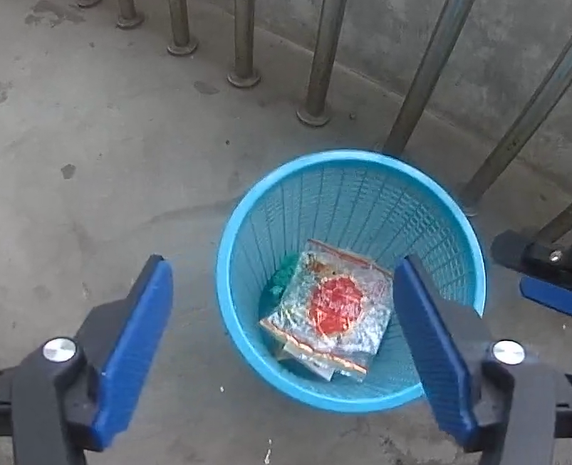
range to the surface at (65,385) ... 7 cm
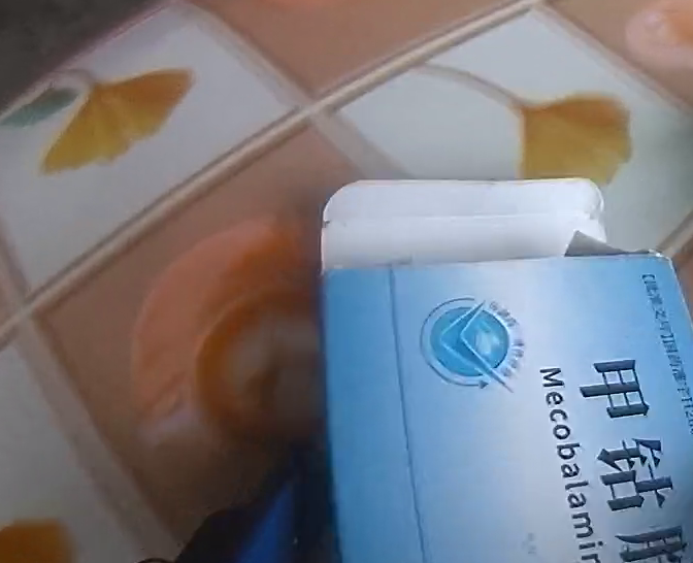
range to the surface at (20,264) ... 16 cm
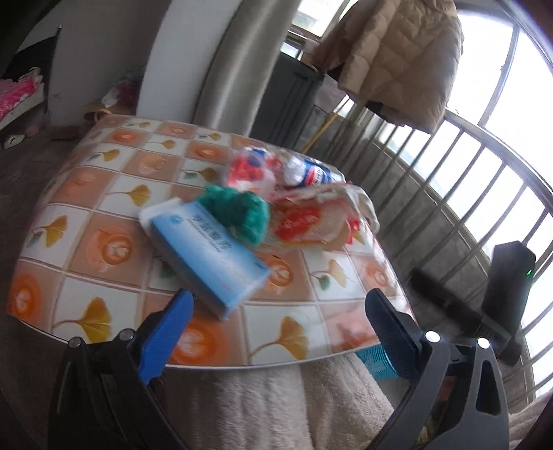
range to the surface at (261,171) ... 33 cm
